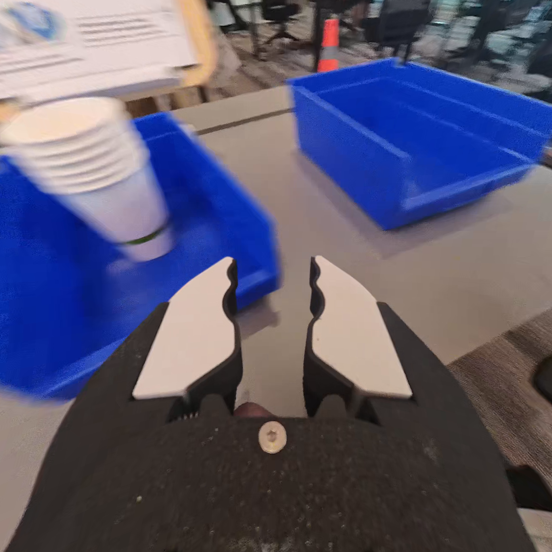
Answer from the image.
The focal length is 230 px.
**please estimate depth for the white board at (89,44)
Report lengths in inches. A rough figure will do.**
The white board at (89,44) sits about 12 in away.

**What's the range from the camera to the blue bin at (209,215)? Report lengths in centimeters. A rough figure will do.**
Close to 34 cm.

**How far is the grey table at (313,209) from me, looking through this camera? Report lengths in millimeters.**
Somewhere near 340 mm.

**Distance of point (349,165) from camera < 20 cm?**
Nope.

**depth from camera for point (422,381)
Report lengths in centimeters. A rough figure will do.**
6 cm or so.

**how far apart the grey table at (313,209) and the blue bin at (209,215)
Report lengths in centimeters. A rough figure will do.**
I'd say 15 cm.

